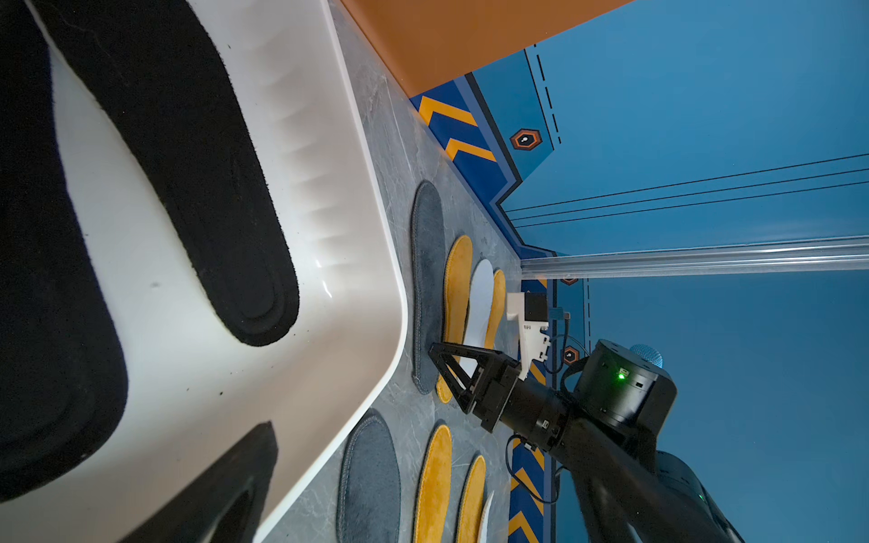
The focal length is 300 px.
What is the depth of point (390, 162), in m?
0.35
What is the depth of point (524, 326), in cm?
34.6
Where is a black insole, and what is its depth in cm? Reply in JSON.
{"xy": [137, 48], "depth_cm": 15.8}
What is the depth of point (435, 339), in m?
0.41
